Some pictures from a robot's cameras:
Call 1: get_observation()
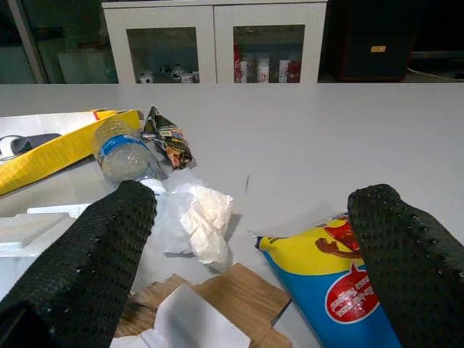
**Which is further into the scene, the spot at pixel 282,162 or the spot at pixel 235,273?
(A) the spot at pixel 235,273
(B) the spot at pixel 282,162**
(B)

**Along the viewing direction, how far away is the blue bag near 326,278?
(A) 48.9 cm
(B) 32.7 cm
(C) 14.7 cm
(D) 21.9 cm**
(C)

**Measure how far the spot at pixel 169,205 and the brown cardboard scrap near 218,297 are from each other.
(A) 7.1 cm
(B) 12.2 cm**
(A)

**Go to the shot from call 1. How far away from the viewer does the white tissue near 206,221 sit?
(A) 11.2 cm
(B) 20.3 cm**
(B)

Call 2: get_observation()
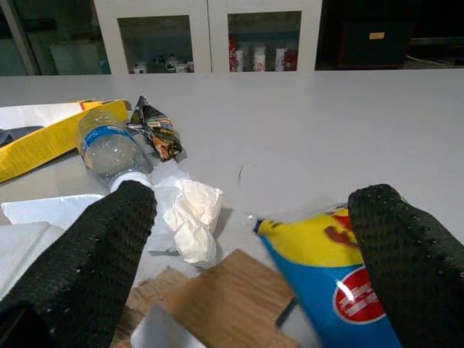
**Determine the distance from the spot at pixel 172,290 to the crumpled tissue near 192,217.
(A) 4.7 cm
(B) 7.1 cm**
(A)

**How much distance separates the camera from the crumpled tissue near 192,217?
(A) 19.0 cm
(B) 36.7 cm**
(A)

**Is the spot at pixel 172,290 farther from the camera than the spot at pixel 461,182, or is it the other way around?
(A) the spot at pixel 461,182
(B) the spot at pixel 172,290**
(A)

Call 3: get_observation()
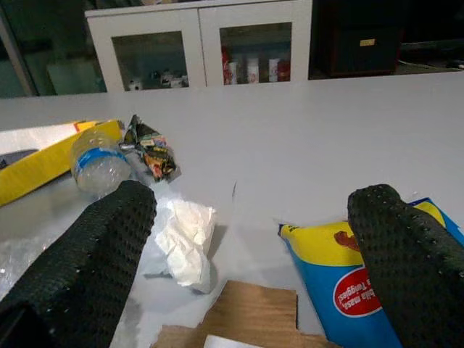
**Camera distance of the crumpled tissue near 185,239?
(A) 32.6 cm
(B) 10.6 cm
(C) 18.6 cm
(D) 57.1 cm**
(C)

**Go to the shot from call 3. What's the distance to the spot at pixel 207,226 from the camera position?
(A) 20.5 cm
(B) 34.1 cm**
(A)

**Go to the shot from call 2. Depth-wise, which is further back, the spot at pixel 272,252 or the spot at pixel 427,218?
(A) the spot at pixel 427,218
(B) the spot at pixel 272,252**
(B)

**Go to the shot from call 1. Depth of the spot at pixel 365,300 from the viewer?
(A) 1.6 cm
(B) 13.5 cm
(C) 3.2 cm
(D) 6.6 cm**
(B)

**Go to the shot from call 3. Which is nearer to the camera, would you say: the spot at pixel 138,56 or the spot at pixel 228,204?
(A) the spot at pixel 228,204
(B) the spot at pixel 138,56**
(A)

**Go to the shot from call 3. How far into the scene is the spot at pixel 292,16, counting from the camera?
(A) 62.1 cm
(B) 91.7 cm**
(B)

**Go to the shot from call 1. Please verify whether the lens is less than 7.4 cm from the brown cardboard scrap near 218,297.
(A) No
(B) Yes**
(A)

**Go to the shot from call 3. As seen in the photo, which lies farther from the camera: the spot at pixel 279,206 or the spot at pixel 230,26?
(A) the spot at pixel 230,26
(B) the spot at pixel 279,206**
(A)

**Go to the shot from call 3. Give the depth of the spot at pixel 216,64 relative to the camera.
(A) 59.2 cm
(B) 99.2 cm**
(B)

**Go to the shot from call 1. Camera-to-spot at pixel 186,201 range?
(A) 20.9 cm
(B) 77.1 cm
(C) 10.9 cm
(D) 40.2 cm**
(A)

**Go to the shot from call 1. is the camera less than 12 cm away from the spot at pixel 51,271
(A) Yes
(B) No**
(A)

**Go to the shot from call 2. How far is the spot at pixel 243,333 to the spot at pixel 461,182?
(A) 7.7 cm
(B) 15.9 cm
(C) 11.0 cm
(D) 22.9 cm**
(D)

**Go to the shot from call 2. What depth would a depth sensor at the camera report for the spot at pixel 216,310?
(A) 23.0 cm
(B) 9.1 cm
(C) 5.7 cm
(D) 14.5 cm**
(D)

